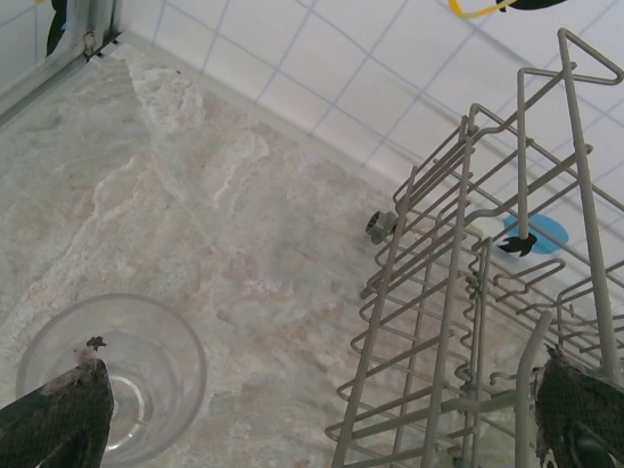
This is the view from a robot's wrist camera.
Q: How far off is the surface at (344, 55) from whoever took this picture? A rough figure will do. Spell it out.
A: Forty-six centimetres
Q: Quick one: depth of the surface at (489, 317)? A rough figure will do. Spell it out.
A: Forty-eight centimetres
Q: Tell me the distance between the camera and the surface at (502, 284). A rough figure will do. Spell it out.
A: Fifty-two centimetres
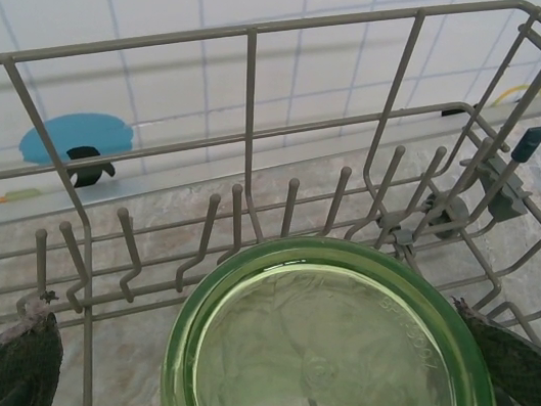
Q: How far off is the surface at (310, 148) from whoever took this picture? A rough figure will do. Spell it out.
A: Thirty-nine centimetres
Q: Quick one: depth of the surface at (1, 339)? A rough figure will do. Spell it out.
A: Eight centimetres
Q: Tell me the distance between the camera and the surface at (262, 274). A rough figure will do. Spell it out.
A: Nine centimetres
